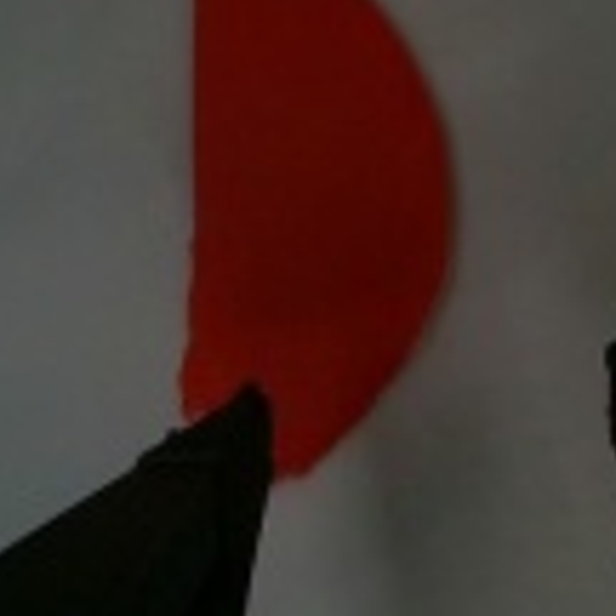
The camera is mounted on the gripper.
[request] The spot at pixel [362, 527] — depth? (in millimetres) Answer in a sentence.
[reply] It's roughly 197 millimetres from the lens.
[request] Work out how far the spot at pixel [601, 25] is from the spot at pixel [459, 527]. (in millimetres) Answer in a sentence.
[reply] I get 86 millimetres.
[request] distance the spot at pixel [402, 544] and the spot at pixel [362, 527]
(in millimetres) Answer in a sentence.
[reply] It comes to 9 millimetres.
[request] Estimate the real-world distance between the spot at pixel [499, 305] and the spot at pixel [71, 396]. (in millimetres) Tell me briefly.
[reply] 93 millimetres or so.
